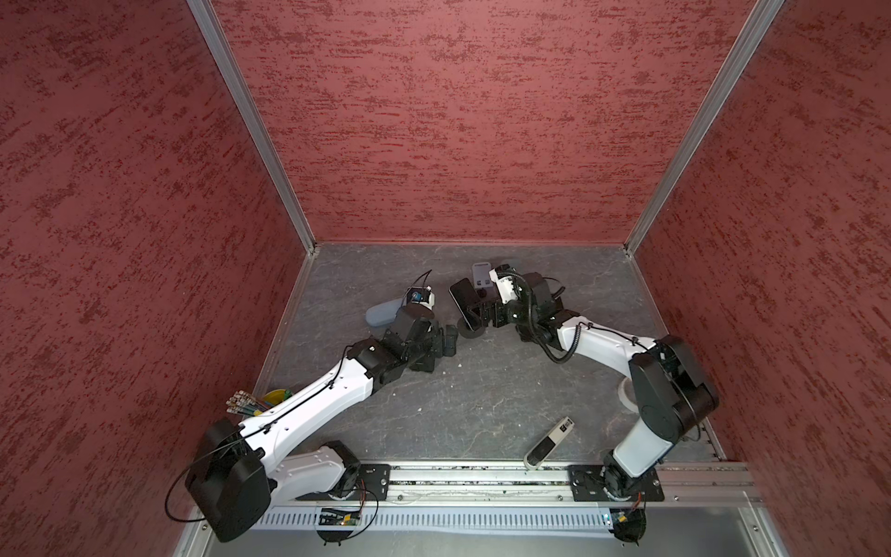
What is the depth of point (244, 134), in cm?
89.4
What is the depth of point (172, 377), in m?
0.666
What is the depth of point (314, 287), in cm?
112.5
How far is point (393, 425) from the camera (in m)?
0.838
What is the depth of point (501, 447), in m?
0.809
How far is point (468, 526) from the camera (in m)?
0.713
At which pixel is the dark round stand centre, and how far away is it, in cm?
(463, 327), 97.8 cm
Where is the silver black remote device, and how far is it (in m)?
(535, 459), 0.741 m
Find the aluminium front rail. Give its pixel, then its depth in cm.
(327, 484), 61.3 cm
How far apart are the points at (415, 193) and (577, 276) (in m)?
0.615
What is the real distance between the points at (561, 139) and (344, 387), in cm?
84.4
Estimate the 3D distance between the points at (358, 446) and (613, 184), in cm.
105.1
